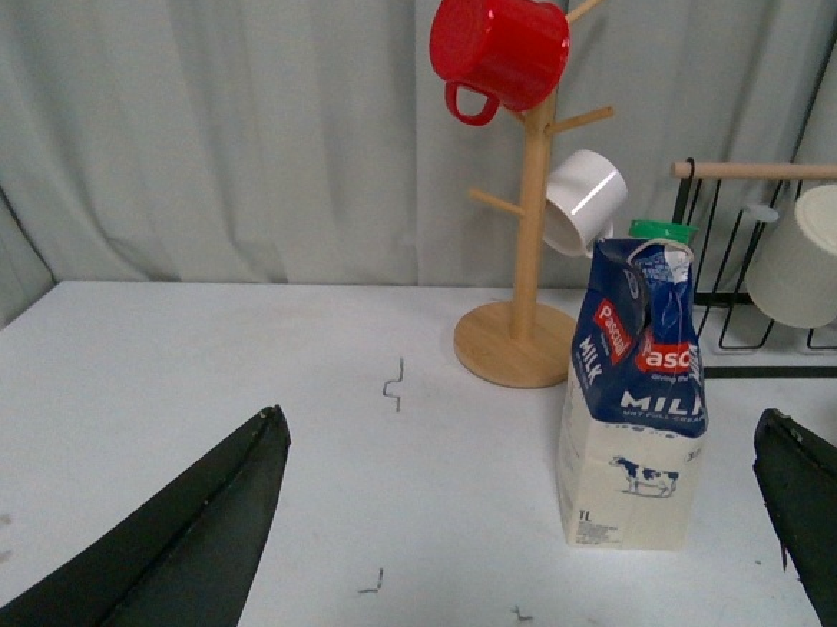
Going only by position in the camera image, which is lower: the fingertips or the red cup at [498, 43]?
the fingertips

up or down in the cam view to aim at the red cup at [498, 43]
up

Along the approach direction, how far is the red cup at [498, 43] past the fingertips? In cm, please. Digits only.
30.1

